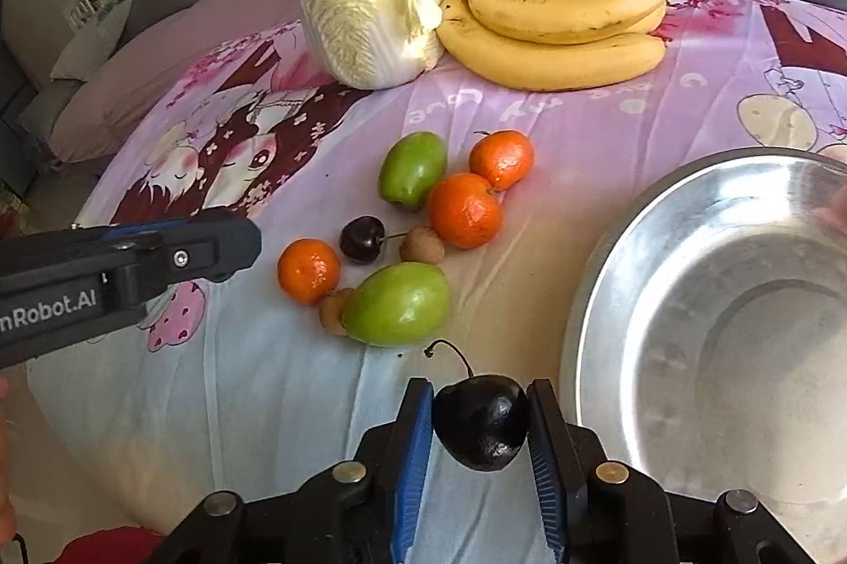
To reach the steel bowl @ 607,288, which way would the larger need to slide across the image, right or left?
Right

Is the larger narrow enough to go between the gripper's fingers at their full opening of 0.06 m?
Yep

